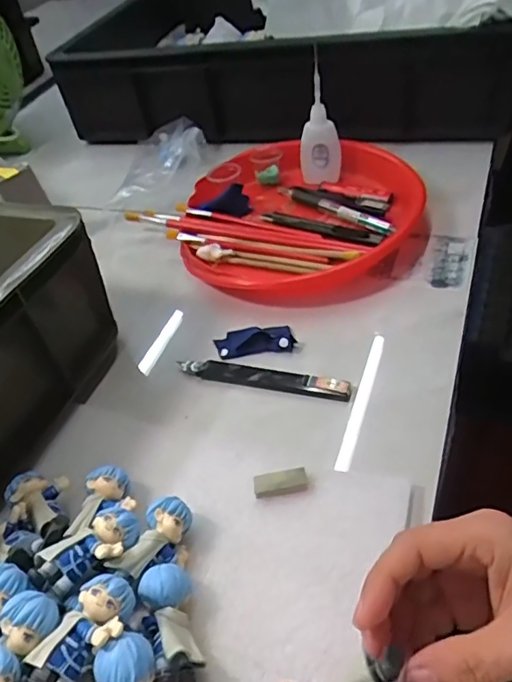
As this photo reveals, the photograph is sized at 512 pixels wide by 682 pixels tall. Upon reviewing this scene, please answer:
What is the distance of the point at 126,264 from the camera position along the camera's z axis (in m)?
0.590

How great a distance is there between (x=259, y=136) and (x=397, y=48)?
192mm

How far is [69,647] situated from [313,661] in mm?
123

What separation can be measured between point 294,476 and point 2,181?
41.7 centimetres

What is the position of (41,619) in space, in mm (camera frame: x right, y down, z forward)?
(-106, 138, 269)

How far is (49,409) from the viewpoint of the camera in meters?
0.437

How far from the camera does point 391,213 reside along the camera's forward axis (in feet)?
1.796

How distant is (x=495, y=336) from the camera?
74.4cm

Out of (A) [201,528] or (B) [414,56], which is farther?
(B) [414,56]

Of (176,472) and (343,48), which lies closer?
(176,472)

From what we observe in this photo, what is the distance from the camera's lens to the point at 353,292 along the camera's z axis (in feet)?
1.565

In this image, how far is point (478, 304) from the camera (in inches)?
30.25

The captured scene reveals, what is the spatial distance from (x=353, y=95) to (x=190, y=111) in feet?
0.727

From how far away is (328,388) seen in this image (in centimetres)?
40.5

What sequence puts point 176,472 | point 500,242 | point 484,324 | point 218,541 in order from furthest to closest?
point 500,242 > point 484,324 > point 176,472 > point 218,541

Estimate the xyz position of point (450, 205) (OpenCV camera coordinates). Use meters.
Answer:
(0.198, -0.138, 0.555)

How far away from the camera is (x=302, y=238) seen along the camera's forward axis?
539 mm

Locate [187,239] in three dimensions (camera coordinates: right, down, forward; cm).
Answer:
(-7.0, -10.4, 55.3)

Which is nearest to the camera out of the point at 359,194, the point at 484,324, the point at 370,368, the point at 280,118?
the point at 370,368

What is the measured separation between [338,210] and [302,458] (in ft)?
0.940

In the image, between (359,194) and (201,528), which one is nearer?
(201,528)

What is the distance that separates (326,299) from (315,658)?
279 millimetres

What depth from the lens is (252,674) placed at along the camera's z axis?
283mm
